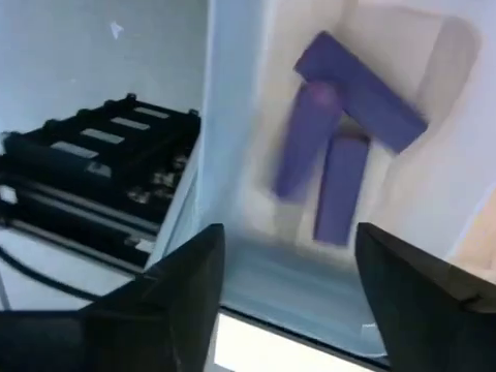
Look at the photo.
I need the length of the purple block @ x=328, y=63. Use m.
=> 0.076
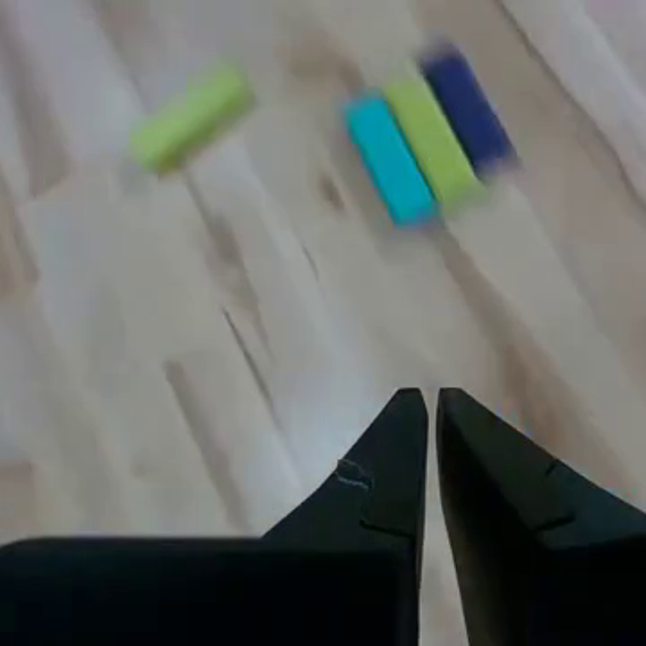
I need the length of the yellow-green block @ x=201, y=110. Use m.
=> 0.078
